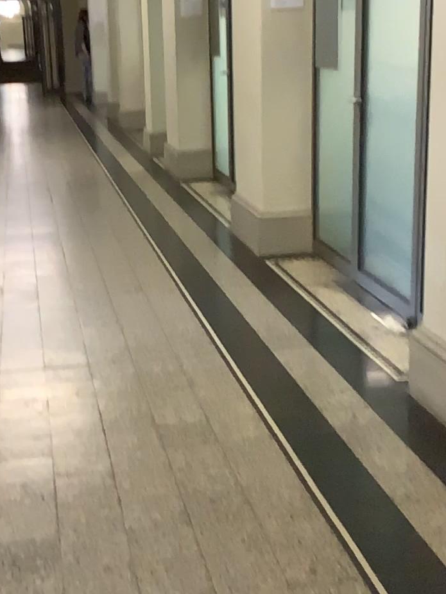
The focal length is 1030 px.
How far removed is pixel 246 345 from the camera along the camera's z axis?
4.82 meters

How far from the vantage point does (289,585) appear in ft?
9.14

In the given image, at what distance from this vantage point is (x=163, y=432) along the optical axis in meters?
3.84

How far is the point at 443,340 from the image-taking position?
12.8ft

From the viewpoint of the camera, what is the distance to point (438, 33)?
345cm

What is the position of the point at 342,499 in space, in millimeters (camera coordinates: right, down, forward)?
(378, 644, 3296)

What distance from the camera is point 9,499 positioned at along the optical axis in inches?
130

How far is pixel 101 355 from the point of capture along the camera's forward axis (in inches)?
184

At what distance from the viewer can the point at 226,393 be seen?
4223 millimetres

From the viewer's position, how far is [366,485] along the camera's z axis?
11.2ft
